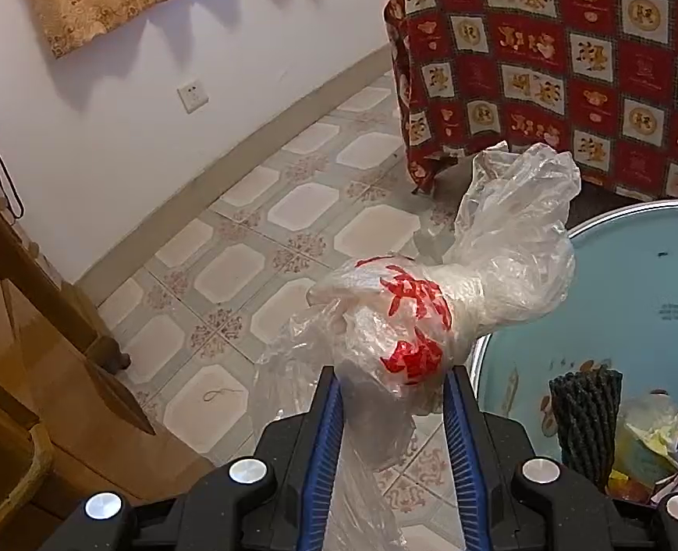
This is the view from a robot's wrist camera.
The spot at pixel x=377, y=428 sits 118 mm from the camera.
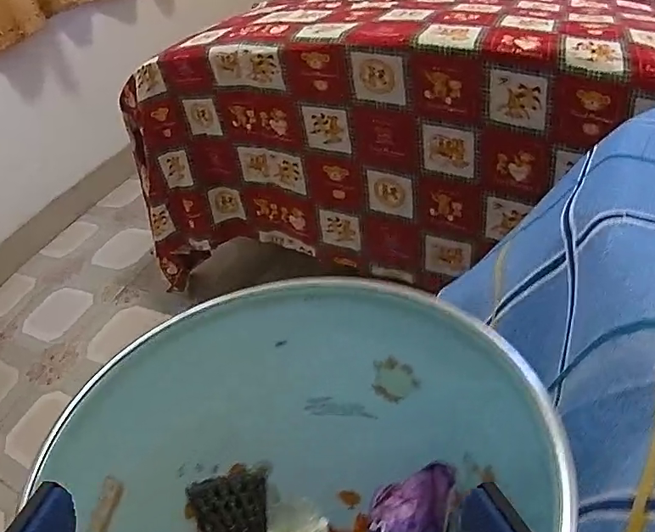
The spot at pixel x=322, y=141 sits 828 mm from the camera.
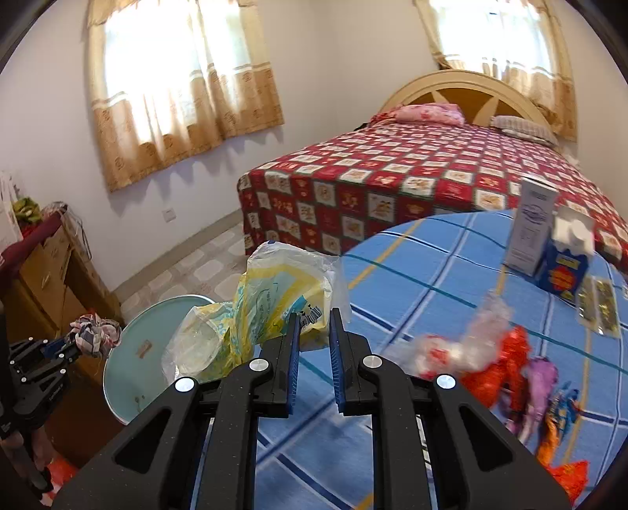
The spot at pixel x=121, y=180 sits 1092 mm from the camera.
